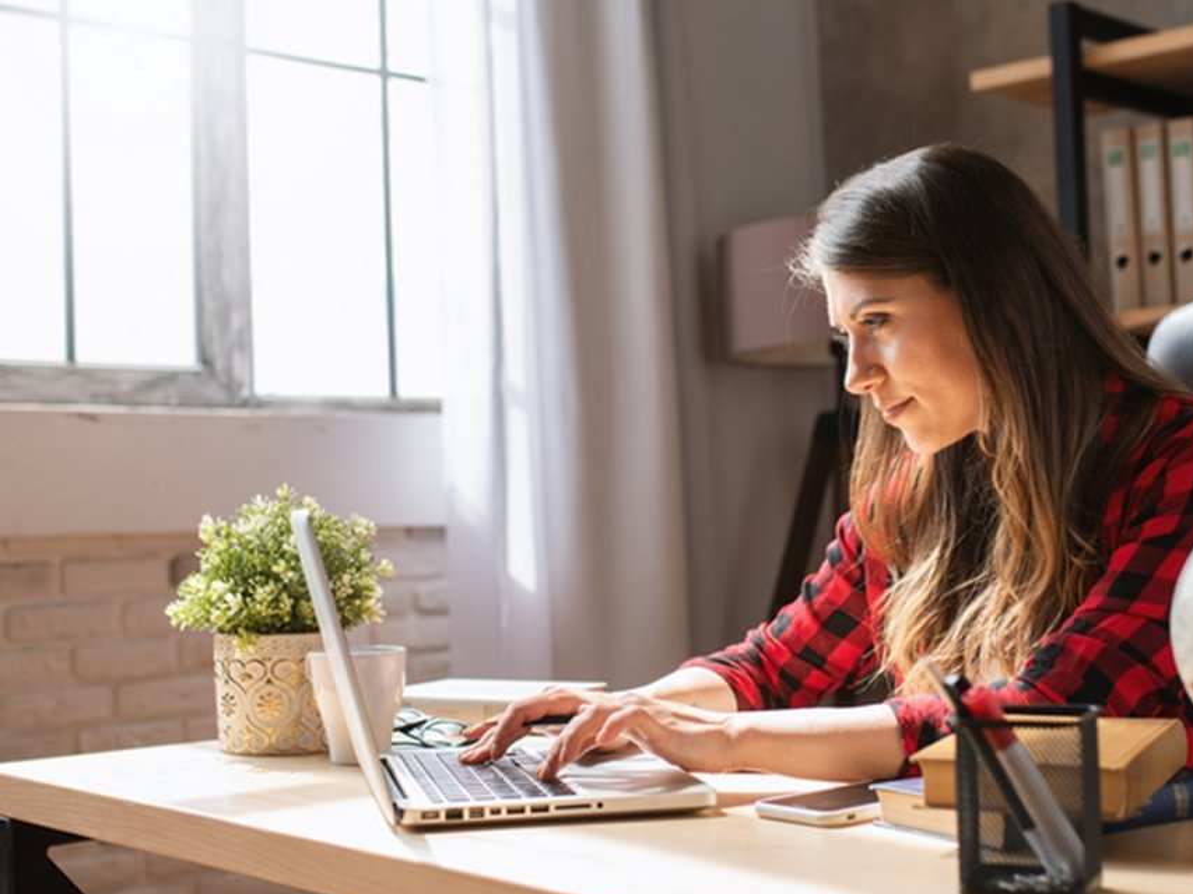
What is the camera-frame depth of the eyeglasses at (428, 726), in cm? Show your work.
Opposite edges: (393, 724), (463, 735)
Actual size across the line of sight ≈ 6.3 cm
Size in the image = √((463 - 393)² + (735 - 724)²) = 71 px
Focal length ≈ 1680 px
Depth = focal length · actual size / size in the image = 1680 · 6.3 / 71 = 149.1 cm
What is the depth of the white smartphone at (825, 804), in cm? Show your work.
Opposite edges: (756, 815), (878, 797)
Actual size across the line of sight ≈ 8.1 cm
Size in the image = √((878 - 756)² + (815 - 797)²) = 123 px
Depth = focal length · actual size / size in the image = 1680 · 8.1 / 123 = 110.6 cm
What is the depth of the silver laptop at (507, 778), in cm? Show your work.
Opposite edges: (289, 515), (715, 806)
Actual size across the line of sight ≈ 35.9 cm
Size in the image = √((715 - 289)² + (806 - 515)²) = 516 px
Depth = focal length · actual size / size in the image = 1680 · 35.9 / 516 = 116.9 cm
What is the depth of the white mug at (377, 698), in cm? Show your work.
Opposite edges: (355, 646), (354, 764)
Actual size across the line of sight ≈ 9.8 cm
Size in the image = √((355 - 354)² + (764 - 646)²) = 118 px
Depth = focal length · actual size / size in the image = 1680 · 9.8 / 118 = 139.5 cm
